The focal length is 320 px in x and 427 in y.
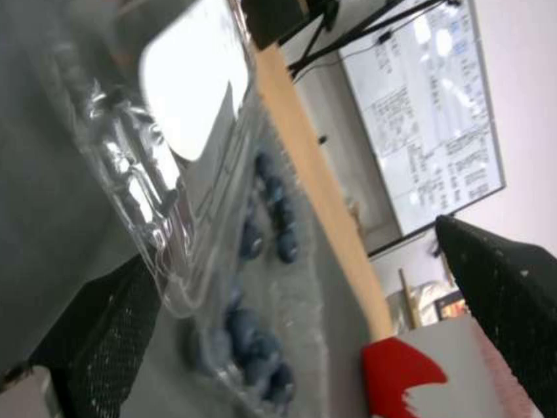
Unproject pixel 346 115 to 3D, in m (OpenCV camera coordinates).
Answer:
(0.594, -0.616, 2.816)

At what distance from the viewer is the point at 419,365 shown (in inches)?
15.29

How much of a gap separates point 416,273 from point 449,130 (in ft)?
3.760

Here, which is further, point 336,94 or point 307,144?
point 336,94

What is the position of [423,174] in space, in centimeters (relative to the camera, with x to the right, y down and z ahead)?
(124.3, -22.0, 274.1)

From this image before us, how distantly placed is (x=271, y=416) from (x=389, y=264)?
3249 millimetres

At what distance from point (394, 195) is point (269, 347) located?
287.9 cm

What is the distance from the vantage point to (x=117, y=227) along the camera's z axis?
13.5cm

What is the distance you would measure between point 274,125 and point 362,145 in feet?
8.843

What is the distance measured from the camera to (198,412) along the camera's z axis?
0.145 meters

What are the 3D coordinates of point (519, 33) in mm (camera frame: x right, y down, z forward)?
(1706, -933, 2251)

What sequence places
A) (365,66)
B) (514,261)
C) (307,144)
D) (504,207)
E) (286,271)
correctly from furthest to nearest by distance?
(504,207)
(365,66)
(307,144)
(286,271)
(514,261)

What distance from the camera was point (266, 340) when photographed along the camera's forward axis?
0.180m

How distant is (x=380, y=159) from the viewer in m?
2.685

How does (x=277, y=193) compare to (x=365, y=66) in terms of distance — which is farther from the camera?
(x=365, y=66)

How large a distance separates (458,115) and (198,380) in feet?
9.259

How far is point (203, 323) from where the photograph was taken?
158 millimetres

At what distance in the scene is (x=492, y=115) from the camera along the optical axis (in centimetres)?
249.8

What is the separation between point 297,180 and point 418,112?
2389 mm

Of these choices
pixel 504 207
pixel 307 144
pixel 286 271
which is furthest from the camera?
pixel 504 207

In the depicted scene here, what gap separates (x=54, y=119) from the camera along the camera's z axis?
0.402 feet

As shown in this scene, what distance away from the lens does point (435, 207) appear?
2894 millimetres

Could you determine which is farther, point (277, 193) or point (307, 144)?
point (307, 144)
